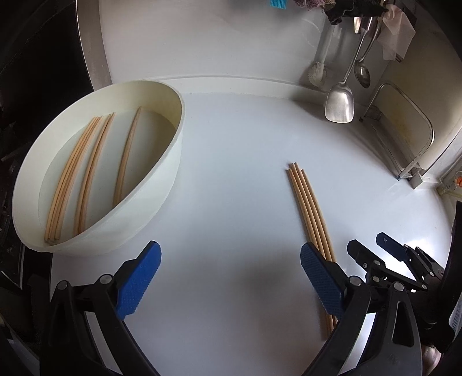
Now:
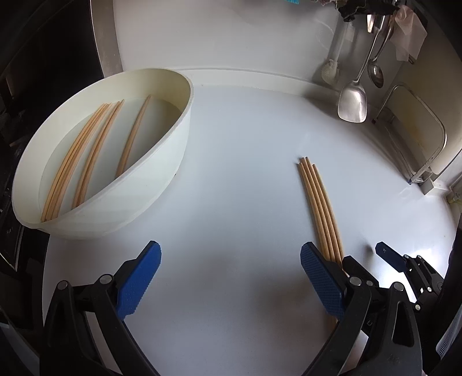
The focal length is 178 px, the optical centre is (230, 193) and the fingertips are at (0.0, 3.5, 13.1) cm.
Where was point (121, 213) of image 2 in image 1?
[125, 231]
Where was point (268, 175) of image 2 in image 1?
[260, 182]
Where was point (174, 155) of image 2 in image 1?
[171, 172]
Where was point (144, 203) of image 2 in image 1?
[145, 219]
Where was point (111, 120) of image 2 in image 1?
[104, 133]
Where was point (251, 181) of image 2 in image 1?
[243, 189]
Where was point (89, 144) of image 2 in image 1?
[85, 158]
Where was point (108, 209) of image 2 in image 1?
[114, 229]
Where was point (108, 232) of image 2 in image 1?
[112, 249]
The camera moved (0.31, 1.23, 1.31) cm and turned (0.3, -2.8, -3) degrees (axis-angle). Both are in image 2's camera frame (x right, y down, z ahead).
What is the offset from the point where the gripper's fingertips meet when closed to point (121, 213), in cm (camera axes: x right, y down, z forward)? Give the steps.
Same point in image 1: (125, 231)
Lens distortion: large, but it mostly cancels out here
Without the rotation = (125, 231) rotated by (-0.3, 2.8, 3) degrees = (135, 226)
Shift in x = 135 − 121 = 14 px
Pixels from centre = 135 − 230 = -95 px
Depth = (focal length × move right − pixels from centre × move ahead) ÷ shift = (178 × 0.31 − (-95) × 1.31) ÷ 14 = (55.18 − (-124.45)) ÷ 14 = 179.63 ÷ 14 = 12.8 cm
Right of the camera ≈ -9.2 cm
Down from the camera ≈ 1.7 cm
Offset = (right, down, depth) − fingertips = (-9.2, 1.7, 12.8) − (0.0, 3.5, 13.1) = (-9.2, -1.8, -0.3) cm
Between the fingers? no
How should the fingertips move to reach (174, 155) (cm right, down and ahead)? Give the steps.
Same point in image 1: (171, 172)
Lens distortion: too large to triangulate
Estimated depth ≈ 16.0 cm
Right of the camera ≈ -5.3 cm
Down from the camera ≈ -3.5 cm
Offset = (right, down, depth) − fingertips = (-5.3, -3.5, 16.0) − (0.0, 3.5, 13.1) = (-5.3, -7.0, 2.9) cm
Between the fingers? no
